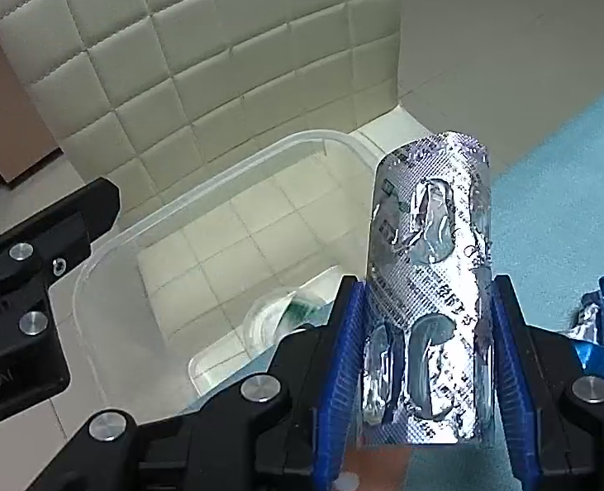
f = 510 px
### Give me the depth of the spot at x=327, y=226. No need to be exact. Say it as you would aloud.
Fifty-one centimetres.

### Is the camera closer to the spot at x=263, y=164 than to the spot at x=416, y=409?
No.

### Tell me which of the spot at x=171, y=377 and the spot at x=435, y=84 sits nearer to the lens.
The spot at x=171, y=377.

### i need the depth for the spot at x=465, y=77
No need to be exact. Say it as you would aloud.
One hundred twenty-nine centimetres.

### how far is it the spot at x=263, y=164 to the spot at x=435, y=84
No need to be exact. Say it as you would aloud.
One hundred three centimetres.

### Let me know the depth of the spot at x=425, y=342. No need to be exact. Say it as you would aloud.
Ten centimetres.

